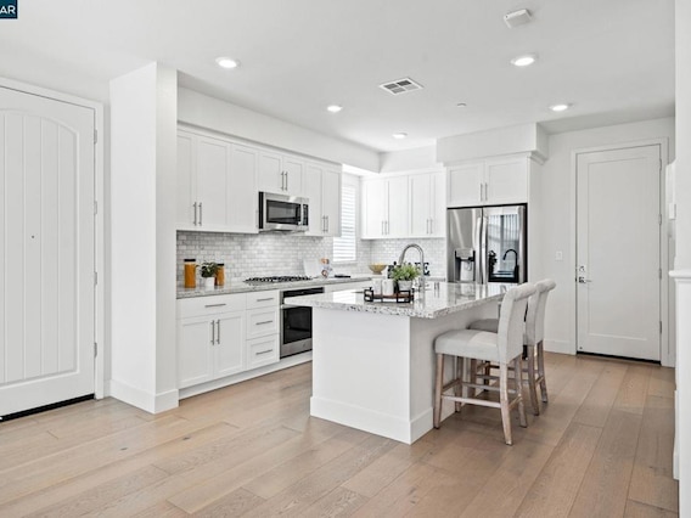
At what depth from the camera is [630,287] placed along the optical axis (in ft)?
17.2

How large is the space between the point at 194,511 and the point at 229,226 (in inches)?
111

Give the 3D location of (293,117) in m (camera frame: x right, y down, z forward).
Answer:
(-0.56, -1.52, 4.91)

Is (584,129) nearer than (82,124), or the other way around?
(82,124)

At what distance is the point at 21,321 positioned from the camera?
3273mm

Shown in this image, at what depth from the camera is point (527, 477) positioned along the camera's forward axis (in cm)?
248

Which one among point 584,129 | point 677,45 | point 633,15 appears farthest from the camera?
point 584,129

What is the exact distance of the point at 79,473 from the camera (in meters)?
2.46

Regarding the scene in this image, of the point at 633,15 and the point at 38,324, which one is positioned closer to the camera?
the point at 633,15

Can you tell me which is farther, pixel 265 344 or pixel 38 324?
pixel 265 344

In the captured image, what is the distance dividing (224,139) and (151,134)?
3.40 feet

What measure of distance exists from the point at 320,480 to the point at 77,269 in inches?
101

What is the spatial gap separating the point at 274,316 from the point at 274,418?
1.41 m

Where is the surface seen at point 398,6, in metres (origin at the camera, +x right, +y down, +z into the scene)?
(0.31, -1.48, 2.70)

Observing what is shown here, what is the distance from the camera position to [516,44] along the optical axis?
319 cm

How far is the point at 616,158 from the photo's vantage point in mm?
5281

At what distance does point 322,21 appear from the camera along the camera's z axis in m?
2.86

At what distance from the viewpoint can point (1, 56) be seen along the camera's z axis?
3164 mm

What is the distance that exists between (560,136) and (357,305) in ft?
13.4

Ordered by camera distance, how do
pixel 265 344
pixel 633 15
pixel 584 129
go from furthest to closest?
1. pixel 584 129
2. pixel 265 344
3. pixel 633 15

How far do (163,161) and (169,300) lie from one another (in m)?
1.08

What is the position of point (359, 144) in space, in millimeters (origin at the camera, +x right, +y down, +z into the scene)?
(184, -1541, 6173)

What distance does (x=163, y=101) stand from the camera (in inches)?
137
